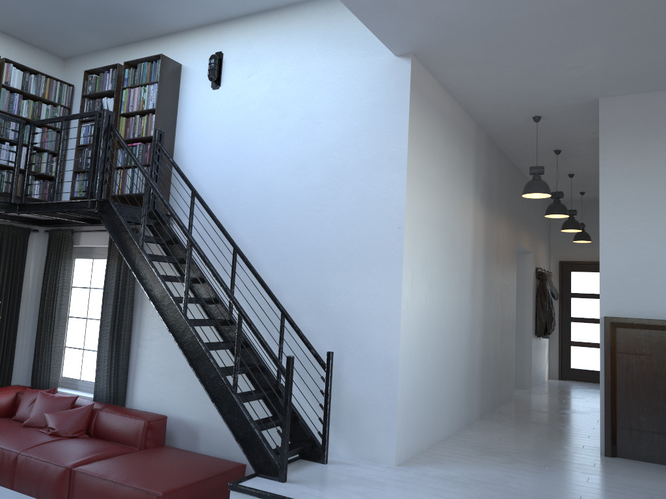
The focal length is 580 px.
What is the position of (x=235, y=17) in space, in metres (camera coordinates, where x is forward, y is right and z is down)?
(5.82, -0.98, -2.11)

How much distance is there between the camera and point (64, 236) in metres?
6.52

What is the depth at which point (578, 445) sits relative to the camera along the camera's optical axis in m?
5.43

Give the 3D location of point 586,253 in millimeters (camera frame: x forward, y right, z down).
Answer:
(10696, 4702, 507)

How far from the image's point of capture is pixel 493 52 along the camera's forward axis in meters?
4.70

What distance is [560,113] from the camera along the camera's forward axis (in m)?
6.06

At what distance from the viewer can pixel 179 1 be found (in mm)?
5555

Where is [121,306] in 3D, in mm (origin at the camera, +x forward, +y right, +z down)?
(5915, -2173, 821)

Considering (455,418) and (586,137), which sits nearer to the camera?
(455,418)

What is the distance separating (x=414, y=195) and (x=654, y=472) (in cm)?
295

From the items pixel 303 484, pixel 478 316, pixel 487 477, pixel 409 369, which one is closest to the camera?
pixel 303 484

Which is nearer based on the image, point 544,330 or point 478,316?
point 478,316

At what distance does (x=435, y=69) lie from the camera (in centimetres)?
511

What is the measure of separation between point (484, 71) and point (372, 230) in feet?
5.79

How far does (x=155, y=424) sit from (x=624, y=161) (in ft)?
16.3

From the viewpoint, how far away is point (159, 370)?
5688 millimetres

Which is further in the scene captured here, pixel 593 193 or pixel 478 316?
pixel 593 193

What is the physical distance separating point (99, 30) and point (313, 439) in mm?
4839

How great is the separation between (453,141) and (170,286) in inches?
126

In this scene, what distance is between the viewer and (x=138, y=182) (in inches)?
229

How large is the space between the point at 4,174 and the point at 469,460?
18.0 ft

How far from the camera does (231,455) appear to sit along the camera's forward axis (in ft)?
16.9

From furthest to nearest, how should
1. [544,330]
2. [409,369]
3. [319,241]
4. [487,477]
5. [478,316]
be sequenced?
[544,330], [478,316], [319,241], [409,369], [487,477]
